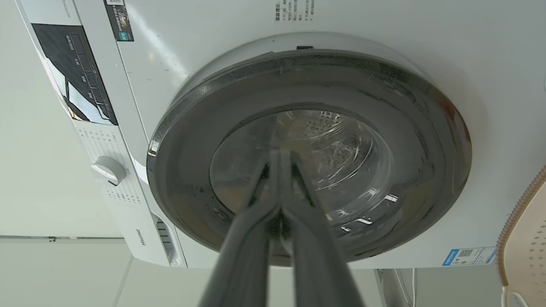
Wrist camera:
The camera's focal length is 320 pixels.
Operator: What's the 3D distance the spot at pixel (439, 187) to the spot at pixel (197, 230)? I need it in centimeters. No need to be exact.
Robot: About 41 centimeters
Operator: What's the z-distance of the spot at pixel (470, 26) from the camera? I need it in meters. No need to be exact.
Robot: About 0.39 meters
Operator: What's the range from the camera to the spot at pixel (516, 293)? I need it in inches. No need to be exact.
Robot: About 20 inches
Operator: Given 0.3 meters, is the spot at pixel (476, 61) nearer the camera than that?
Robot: No
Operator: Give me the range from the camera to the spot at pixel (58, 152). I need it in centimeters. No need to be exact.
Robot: About 124 centimeters
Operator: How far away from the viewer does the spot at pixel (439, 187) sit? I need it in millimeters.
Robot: About 488 millimeters
